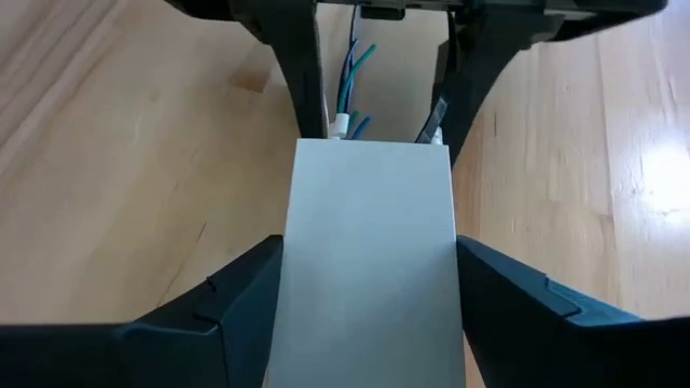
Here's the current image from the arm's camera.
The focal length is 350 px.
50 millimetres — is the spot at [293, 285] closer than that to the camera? No.
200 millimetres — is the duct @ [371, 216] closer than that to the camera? Yes.
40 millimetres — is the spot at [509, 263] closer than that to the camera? No.
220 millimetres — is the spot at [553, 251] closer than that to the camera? Yes.
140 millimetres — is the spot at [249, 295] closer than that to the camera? Yes.
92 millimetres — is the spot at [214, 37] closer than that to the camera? No.
